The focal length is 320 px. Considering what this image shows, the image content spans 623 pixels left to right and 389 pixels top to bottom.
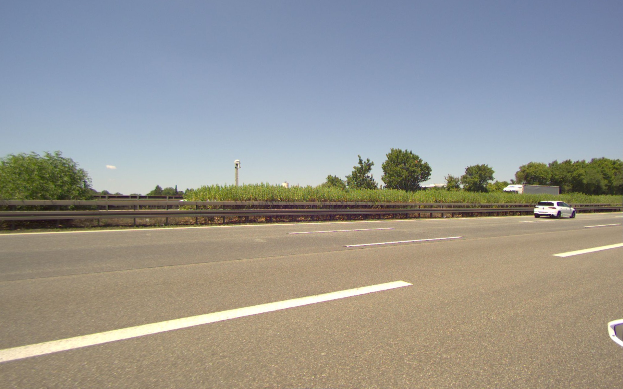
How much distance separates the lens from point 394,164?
179 feet

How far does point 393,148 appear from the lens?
55869mm

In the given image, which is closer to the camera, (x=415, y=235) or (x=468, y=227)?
(x=415, y=235)

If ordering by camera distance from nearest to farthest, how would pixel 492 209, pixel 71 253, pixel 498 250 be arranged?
pixel 71 253 < pixel 498 250 < pixel 492 209

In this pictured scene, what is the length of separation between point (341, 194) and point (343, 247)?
1116 centimetres

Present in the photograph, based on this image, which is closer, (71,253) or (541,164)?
(71,253)

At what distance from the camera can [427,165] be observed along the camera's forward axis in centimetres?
5453

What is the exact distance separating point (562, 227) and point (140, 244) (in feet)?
62.7

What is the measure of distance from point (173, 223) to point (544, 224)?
19.6m

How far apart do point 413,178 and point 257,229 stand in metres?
47.0

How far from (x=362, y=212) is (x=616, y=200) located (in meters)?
45.1

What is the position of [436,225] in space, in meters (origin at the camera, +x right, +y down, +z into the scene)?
(6.31, 1.41, 16.46)

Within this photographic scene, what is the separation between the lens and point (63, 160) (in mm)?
14106

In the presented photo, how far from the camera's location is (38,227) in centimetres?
1202

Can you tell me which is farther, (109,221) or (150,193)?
(150,193)

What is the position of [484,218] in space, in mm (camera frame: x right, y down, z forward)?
(11630, 1438, 21739)

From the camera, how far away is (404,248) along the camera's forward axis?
9.18 meters

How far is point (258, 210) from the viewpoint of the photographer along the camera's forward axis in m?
16.9

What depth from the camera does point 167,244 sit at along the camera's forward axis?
29.8 ft

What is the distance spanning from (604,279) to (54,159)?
1904cm

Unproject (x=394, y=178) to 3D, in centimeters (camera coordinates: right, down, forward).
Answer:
(1376, -307, 5459)

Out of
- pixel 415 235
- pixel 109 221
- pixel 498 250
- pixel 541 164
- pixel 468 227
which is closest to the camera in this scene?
pixel 498 250

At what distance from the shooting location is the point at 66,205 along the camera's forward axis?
13581 mm
